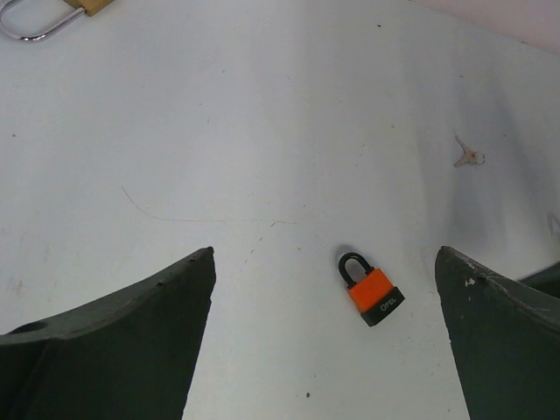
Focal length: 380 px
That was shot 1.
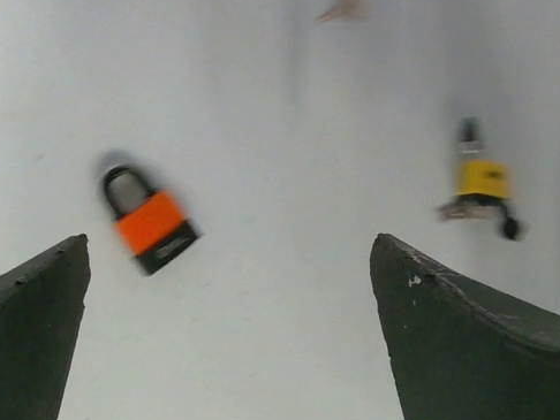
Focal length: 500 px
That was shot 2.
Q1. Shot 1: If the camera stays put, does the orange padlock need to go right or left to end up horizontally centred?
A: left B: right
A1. A

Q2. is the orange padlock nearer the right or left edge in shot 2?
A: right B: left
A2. B

